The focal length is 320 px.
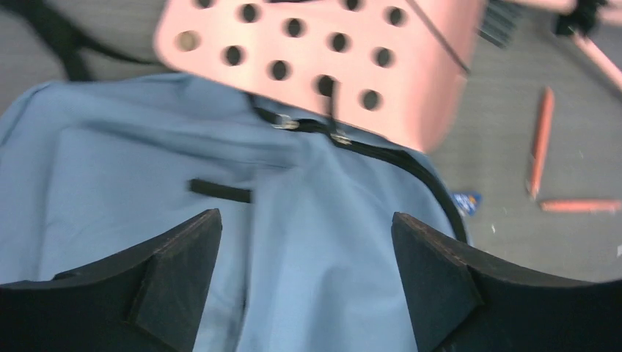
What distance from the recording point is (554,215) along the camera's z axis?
1.424 feet

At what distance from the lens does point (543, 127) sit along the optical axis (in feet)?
1.355

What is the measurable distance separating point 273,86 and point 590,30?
37.3 centimetres

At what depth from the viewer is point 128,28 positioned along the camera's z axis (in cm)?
29.5

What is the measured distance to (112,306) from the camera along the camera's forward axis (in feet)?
0.222

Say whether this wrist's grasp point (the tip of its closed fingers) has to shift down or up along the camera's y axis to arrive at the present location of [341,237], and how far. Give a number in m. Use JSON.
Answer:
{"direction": "down", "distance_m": 0.038}

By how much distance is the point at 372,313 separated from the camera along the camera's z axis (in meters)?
0.294

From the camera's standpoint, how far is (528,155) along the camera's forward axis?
41.8 cm

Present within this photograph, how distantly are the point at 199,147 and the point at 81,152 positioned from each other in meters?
0.080

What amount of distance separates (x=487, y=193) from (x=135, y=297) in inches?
16.79

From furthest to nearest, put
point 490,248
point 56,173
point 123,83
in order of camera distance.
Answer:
point 490,248 > point 123,83 > point 56,173

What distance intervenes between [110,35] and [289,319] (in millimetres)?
312

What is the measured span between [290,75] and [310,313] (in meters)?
0.219

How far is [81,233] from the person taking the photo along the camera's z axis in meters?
0.230

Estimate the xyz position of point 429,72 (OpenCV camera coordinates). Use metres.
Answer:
(0.110, -0.096, 0.291)

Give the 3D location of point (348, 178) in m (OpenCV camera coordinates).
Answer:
(0.033, 0.001, 0.283)

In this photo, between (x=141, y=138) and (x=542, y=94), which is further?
(x=542, y=94)

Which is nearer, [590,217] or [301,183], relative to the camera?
[301,183]

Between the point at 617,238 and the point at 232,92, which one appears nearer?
the point at 232,92

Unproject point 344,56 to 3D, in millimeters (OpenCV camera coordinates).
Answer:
(30, -109, 287)

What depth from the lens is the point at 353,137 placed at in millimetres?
293

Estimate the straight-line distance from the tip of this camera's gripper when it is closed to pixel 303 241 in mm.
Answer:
143

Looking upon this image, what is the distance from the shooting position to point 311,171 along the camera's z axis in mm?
275

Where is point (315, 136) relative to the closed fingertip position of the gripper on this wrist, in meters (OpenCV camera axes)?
(0.007, -0.054, 0.124)

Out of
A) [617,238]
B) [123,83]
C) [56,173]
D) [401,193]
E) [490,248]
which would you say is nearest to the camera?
[56,173]

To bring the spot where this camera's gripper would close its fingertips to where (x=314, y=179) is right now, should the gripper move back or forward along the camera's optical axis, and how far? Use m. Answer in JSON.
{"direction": "forward", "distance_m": 0.128}

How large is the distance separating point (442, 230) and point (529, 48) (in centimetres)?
29.5
